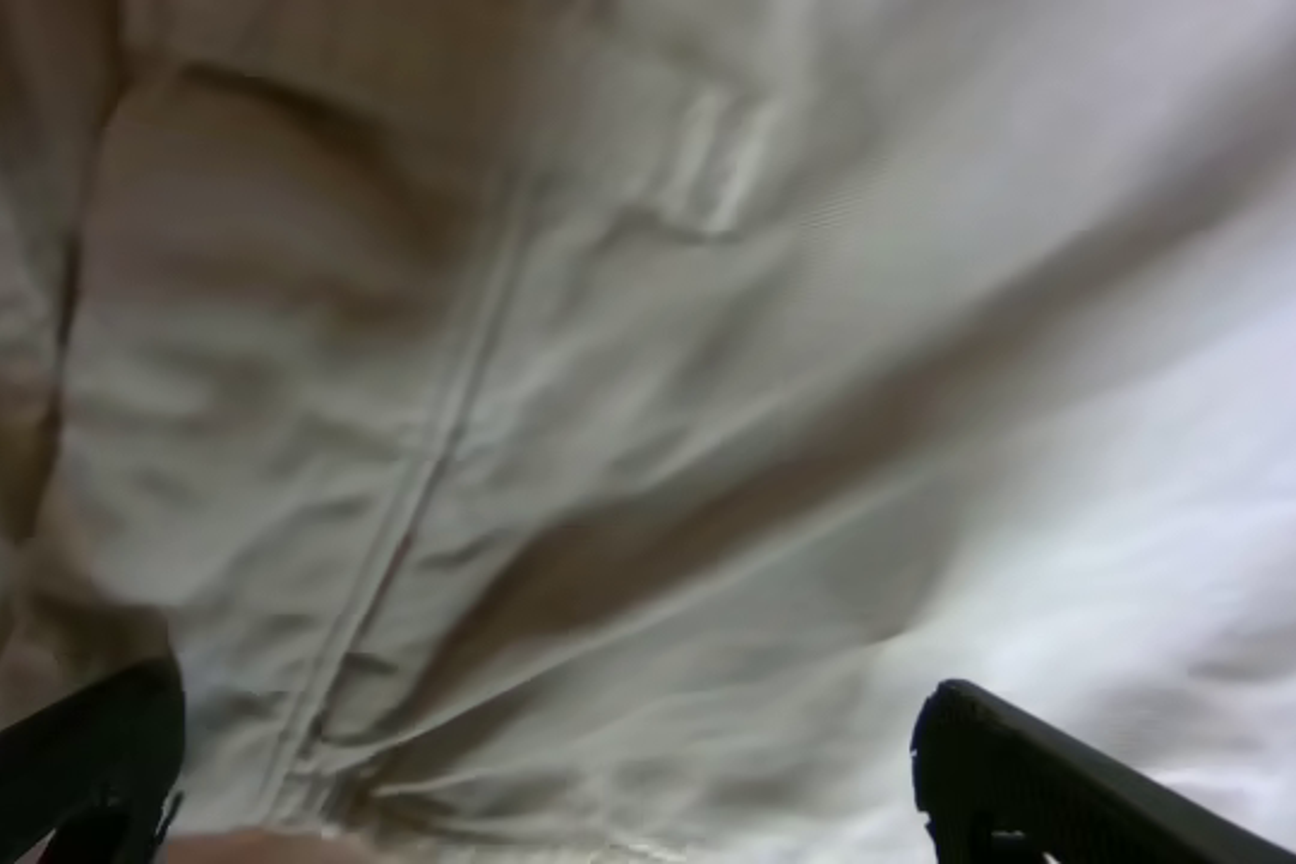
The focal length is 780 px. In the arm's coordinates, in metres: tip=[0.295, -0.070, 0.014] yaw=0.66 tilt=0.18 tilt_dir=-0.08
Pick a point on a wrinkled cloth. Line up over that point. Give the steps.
Wrinkled cloth: pixel (613, 375)
Going straight down, the gripper lands at: (527, 580)
Gap right in the picture ≈ 0.012 m
Gap up in the picture ≈ 0.033 m
Picture right, in the arm's axes = (cos(yaw), sin(yaw)) = (cos(0.66), sin(0.66)) = (0.790, 0.613)
Picture up, in the arm's axes = (-sin(yaw), cos(yaw)) = (-0.613, 0.790)
Move = gap right × picture right + gap up × picture up = 0.012 × (0.790, 0.613) + 0.033 × (-0.613, 0.790) = (-0.011, 0.033) m
Goal = tip + move = (0.295, -0.070) + (-0.011, 0.033) = (0.284, -0.037) m
Length of the move = √((-0.011)² + 0.033²) = 0.035 m
Lined up to begin with (within 0.02 m)? 0.035 ≥ 0.02, so no
